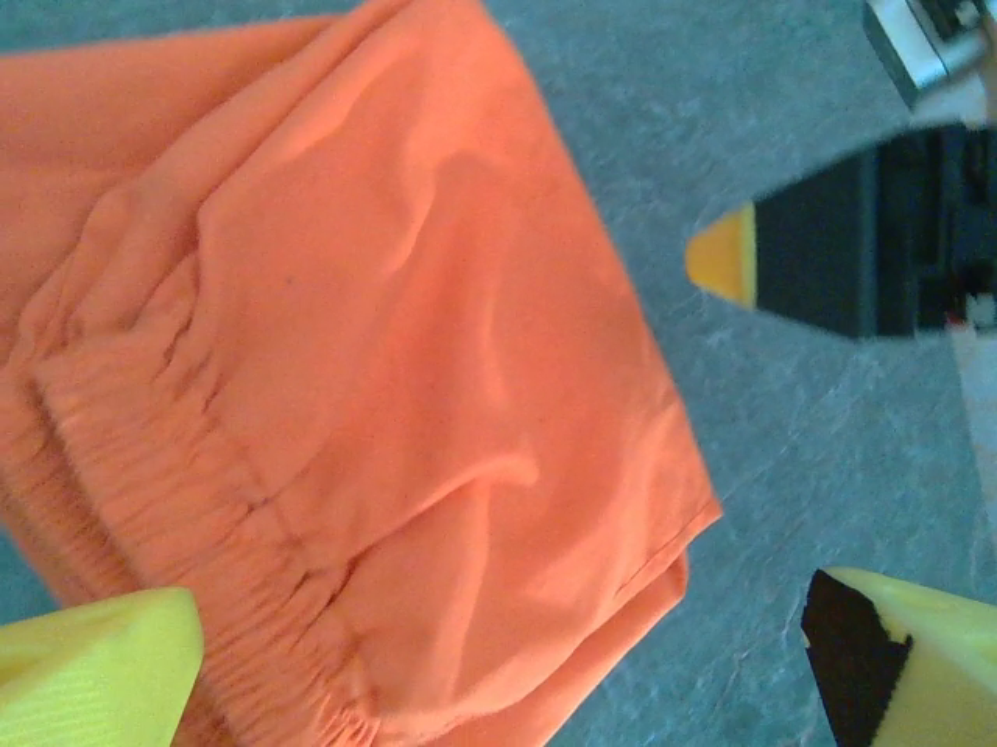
Relative to the camera, the cloth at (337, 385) sits at a depth of 21.0 cm.
Laterally, the cloth lies away from the gripper tips by 5.6 cm to the left.
